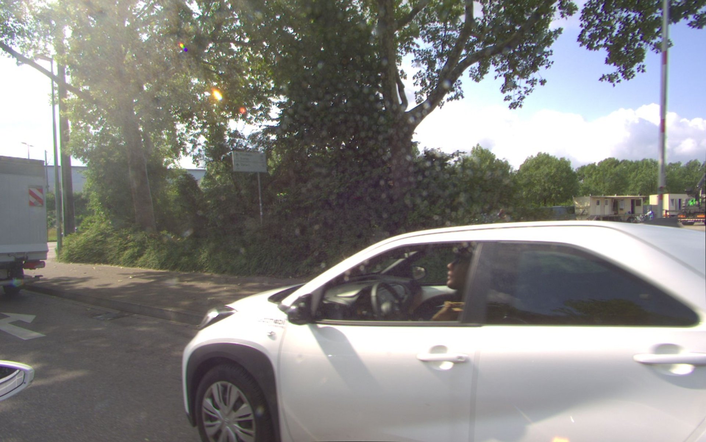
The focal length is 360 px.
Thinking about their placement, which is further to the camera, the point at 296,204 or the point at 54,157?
the point at 54,157

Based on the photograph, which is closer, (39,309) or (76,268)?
(39,309)

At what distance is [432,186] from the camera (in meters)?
8.07

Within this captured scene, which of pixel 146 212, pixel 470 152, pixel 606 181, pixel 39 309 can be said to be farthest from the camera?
pixel 606 181

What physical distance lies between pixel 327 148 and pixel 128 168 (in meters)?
10.2

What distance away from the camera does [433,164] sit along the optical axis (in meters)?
9.48

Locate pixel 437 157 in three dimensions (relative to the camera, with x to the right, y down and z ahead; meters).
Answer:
(2.12, -1.69, 9.06)

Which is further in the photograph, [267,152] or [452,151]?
[267,152]

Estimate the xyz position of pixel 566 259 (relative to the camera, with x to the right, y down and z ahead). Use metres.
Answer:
(0.92, 0.13, 1.57)

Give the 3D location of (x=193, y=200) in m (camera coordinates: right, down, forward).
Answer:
(-5.55, -0.90, 12.52)

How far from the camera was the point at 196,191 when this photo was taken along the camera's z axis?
12992 mm

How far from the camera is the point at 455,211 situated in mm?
8252

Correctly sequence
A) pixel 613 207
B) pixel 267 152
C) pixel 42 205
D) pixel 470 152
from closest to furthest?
pixel 42 205 < pixel 267 152 < pixel 470 152 < pixel 613 207

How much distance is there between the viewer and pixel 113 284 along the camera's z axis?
902cm

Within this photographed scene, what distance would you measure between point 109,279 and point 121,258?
3727mm

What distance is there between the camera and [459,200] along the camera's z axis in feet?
26.9

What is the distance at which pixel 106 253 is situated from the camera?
1388 cm

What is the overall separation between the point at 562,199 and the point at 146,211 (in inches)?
1977

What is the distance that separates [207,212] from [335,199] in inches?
193

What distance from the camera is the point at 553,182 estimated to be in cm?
4608

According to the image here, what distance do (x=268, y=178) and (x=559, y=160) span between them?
46963mm

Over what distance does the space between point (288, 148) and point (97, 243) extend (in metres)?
9.77

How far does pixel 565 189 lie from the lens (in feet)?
150
